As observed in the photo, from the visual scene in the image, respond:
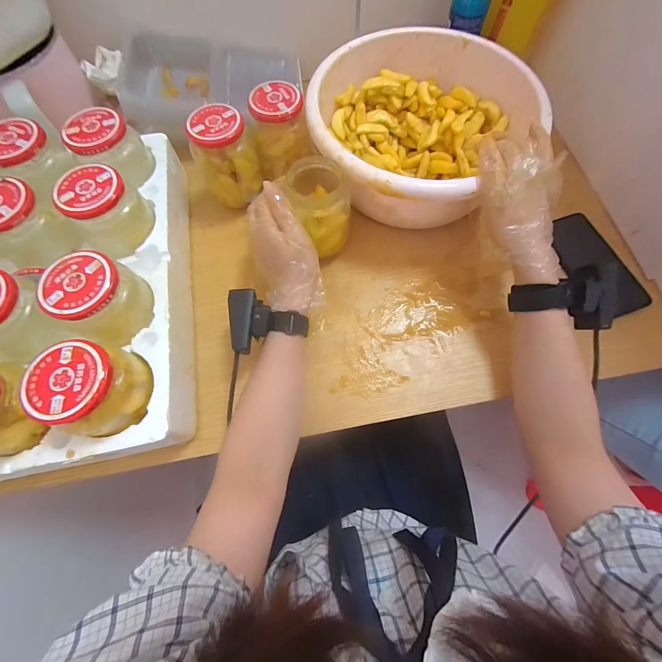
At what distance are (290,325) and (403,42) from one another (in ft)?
1.492

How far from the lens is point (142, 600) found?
17.5cm

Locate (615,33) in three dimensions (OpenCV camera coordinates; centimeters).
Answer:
(39.5, -41.3, 43.8)

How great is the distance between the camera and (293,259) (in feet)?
1.155

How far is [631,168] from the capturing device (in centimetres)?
42.7

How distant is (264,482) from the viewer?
0.295m

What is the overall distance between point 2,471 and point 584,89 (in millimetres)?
871

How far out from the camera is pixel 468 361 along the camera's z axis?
1.308ft

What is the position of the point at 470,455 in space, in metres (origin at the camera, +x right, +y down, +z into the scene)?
(0.455, 0.408, 1.030)

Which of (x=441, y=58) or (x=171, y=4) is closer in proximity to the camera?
(x=441, y=58)

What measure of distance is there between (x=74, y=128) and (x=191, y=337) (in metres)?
0.277

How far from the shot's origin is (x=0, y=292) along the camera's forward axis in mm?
294

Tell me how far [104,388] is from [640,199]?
661mm

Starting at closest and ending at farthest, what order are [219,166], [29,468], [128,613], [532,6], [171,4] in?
[128,613] < [29,468] < [219,166] < [532,6] < [171,4]

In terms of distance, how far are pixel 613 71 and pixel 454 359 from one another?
0.461 metres

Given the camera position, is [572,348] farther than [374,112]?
No

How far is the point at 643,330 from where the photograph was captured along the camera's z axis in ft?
1.387

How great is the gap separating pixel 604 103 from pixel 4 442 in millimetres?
825

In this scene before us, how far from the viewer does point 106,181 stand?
33.9 centimetres

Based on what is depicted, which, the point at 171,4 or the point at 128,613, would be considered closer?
the point at 128,613

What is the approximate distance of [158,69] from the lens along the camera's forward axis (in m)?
0.511

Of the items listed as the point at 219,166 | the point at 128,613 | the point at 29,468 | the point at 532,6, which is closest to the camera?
the point at 128,613

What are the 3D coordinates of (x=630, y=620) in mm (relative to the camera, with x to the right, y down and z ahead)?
(170, 164, 179)
